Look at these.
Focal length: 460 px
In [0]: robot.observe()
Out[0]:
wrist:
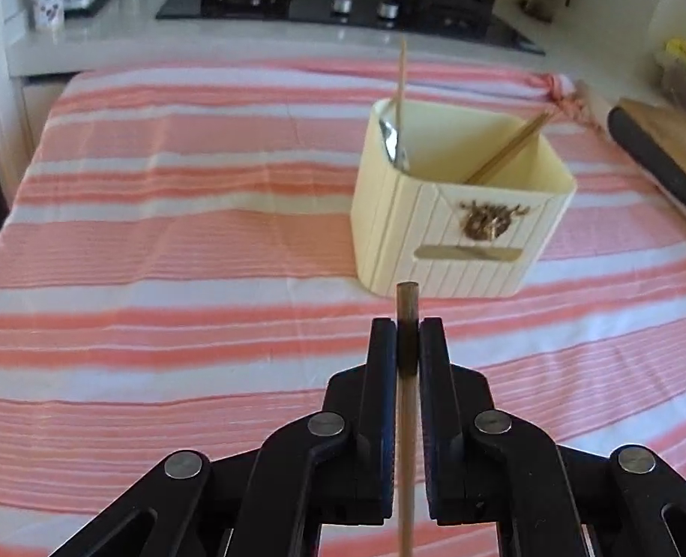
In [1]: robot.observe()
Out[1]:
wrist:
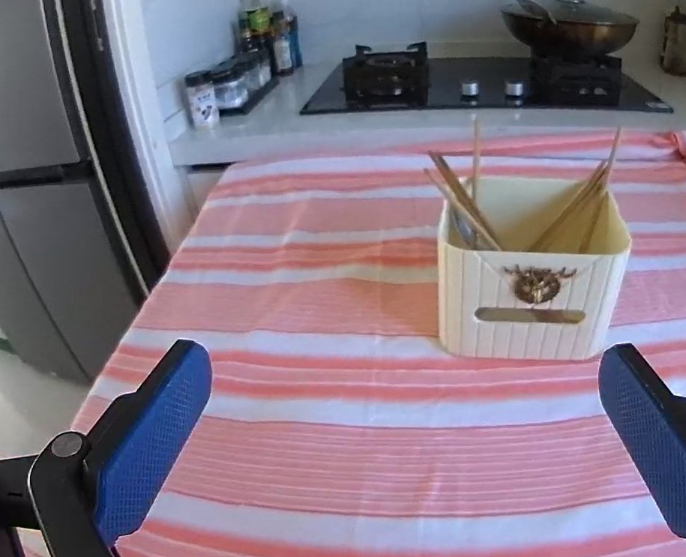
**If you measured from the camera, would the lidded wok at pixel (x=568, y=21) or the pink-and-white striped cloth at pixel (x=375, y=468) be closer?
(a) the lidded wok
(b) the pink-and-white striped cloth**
b

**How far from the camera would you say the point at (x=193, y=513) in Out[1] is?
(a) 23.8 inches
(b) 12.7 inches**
b

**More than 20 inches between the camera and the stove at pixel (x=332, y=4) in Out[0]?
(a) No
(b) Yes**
b

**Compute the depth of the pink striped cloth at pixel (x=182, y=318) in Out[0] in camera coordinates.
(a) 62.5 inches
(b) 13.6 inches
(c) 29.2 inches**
b

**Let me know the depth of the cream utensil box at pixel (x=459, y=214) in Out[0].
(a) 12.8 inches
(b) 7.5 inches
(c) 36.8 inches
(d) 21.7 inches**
a

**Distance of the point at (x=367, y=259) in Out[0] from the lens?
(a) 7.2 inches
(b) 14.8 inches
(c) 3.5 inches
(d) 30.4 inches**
b

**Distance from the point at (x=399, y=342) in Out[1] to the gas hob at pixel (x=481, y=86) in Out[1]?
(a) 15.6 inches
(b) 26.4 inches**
b

